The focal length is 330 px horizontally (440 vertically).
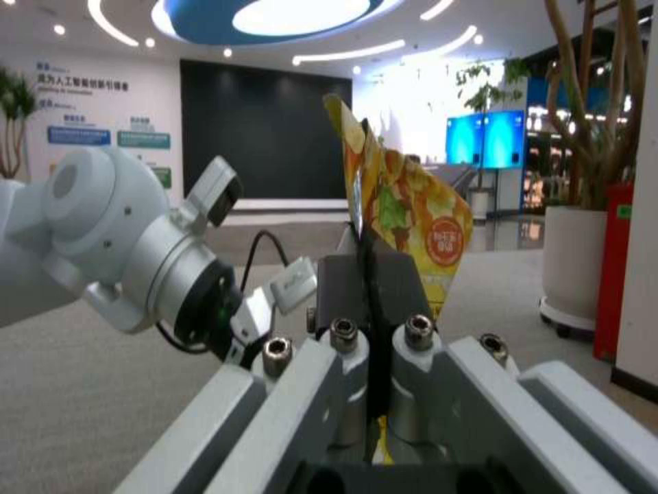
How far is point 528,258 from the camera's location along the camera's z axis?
3338 millimetres

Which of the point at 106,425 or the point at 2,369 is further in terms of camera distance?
the point at 2,369

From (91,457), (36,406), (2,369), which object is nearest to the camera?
(91,457)

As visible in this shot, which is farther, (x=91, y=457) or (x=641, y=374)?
(x=641, y=374)

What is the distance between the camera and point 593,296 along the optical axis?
1.501 m

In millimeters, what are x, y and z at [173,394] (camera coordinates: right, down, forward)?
(-547, 385, 1143)

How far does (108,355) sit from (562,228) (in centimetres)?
210.0

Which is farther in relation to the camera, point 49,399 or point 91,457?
point 49,399

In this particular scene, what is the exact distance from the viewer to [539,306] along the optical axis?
202.1 centimetres

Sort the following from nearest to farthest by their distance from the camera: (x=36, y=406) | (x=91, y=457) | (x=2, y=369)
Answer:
1. (x=91, y=457)
2. (x=36, y=406)
3. (x=2, y=369)

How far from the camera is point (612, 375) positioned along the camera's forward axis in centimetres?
123.7

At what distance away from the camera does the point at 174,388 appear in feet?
3.861

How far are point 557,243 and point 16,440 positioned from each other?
7.058ft

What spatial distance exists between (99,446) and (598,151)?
219.9 cm

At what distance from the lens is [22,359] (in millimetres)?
1351

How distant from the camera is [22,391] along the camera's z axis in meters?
1.153

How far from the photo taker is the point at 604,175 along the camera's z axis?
1.549 meters

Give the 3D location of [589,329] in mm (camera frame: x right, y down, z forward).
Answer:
(1195, 287, 1509)

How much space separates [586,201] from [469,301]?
749 mm

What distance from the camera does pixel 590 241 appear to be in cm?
147.6

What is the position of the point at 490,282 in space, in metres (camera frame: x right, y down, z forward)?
(1.219, 0.205, 2.511)

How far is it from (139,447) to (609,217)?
1834 mm

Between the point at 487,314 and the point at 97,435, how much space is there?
182.3cm
